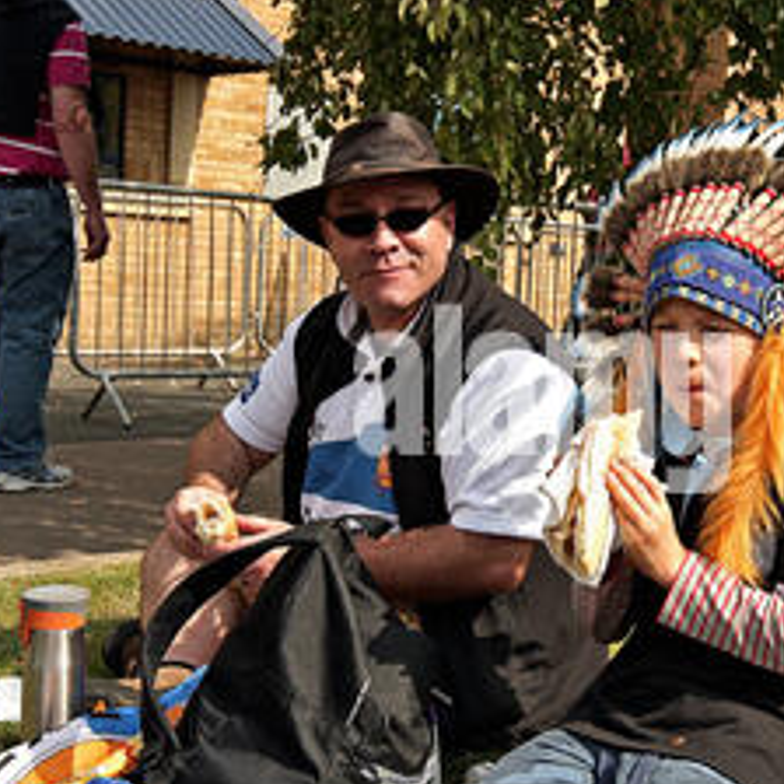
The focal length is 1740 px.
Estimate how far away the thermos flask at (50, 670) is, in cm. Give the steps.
Edges: (54, 584), (54, 730)
True span ~ 35.4 cm
Apparent span = 730 - 584 = 146 px
Distance = focal length * true span / apparent span = 1740 * 35.4 / 146 = 421.9 cm
